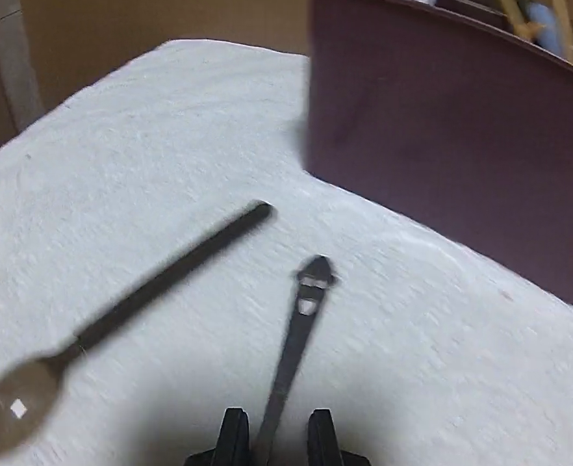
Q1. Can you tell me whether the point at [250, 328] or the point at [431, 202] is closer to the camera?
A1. The point at [250, 328].

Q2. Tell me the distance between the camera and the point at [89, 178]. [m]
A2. 0.219 m.

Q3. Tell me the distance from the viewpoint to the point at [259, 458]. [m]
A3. 0.115 m.

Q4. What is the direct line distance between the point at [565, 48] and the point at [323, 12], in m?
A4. 0.125 m.

